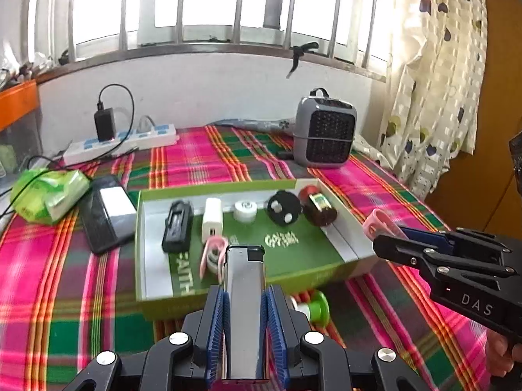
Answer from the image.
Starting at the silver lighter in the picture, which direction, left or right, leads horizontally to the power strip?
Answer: left
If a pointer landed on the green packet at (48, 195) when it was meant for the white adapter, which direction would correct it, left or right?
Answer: right
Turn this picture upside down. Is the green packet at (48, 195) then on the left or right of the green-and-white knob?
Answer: right
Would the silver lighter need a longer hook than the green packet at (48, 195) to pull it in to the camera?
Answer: no
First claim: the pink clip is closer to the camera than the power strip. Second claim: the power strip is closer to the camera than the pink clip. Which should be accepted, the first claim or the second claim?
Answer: the first claim
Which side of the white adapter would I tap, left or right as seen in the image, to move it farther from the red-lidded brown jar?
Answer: right
